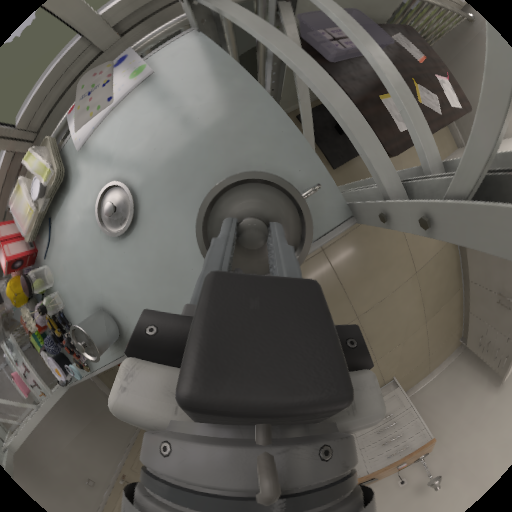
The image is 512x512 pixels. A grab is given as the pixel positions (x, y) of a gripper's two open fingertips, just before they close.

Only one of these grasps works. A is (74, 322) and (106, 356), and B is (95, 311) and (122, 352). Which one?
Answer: A

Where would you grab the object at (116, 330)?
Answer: [[75, 321], [103, 358]]

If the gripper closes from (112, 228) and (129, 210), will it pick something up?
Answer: No

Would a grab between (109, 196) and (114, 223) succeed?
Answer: Yes

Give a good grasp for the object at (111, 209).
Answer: [[114, 195], [114, 222]]

